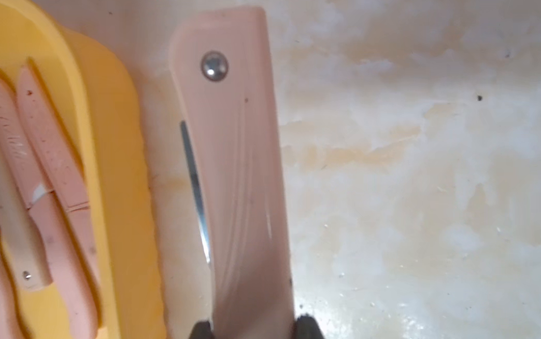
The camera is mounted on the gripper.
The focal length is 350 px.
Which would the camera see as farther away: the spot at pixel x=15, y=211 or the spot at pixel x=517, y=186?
the spot at pixel x=15, y=211
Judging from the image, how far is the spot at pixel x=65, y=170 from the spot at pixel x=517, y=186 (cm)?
25.1 cm
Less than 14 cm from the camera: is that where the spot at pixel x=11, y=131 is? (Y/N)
N
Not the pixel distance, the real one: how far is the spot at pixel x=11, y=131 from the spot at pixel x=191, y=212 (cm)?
12.7 cm
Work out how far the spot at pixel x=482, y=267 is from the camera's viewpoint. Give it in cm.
18.7 cm
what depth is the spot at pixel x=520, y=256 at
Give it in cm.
18.4 cm
